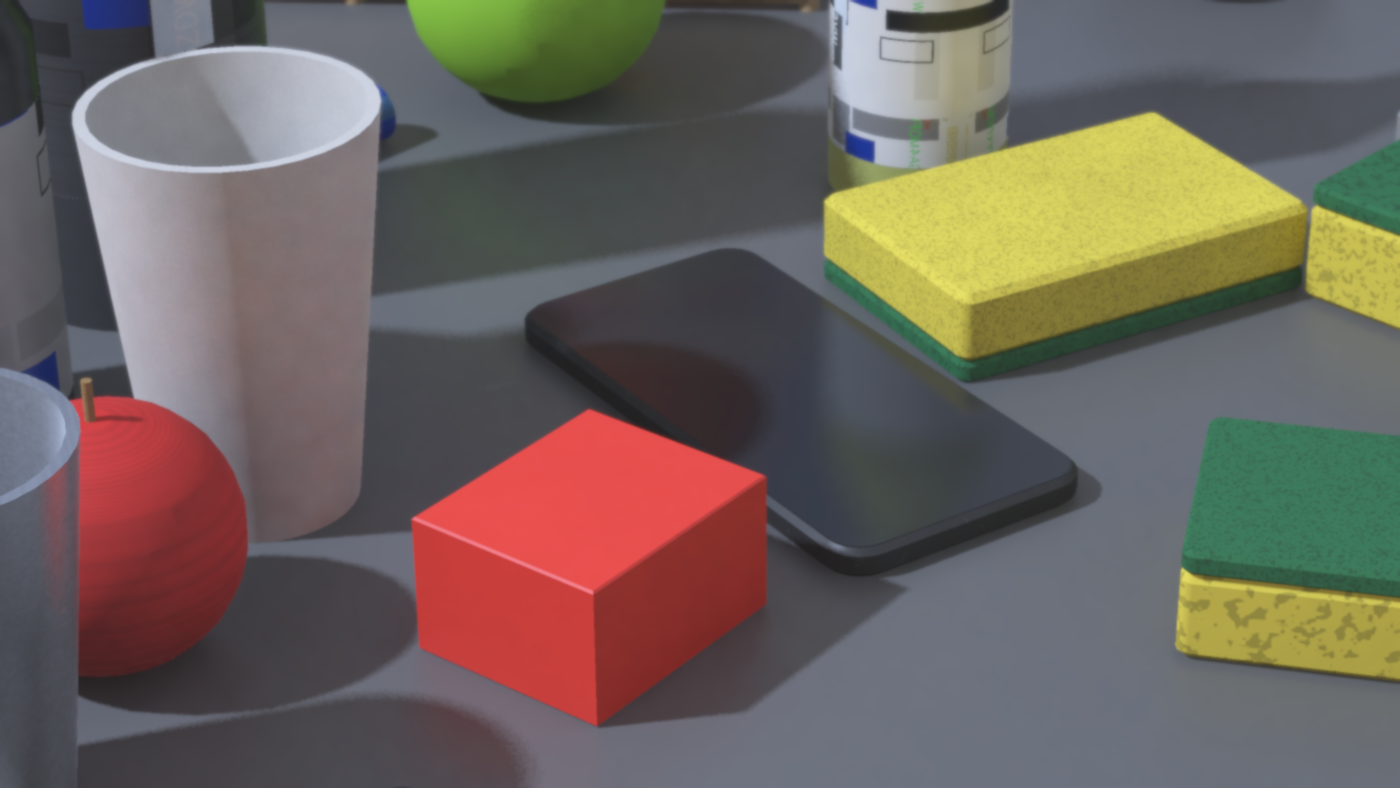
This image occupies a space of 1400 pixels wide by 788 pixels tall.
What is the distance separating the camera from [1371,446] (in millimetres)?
811

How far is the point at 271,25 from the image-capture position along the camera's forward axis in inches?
44.09

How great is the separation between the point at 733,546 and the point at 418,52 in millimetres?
360

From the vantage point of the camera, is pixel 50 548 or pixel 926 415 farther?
pixel 926 415

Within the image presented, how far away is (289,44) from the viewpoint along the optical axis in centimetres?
110.6

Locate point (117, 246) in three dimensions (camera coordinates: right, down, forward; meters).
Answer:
(-0.137, -0.035, 0.796)

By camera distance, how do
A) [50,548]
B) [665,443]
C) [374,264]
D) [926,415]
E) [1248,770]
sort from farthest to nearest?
[374,264] > [926,415] > [665,443] > [1248,770] > [50,548]

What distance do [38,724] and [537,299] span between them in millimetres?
280

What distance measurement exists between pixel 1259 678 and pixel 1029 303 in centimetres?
15.6

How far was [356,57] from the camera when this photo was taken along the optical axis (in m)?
1.096

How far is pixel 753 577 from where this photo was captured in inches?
31.38

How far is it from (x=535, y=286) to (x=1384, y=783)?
0.311m

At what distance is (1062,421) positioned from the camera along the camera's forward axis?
0.882 m

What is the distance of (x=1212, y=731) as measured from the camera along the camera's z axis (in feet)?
2.488

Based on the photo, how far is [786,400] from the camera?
87.7 centimetres

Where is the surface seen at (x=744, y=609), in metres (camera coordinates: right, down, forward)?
(0.011, 0.051, 0.798)

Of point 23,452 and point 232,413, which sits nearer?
point 23,452
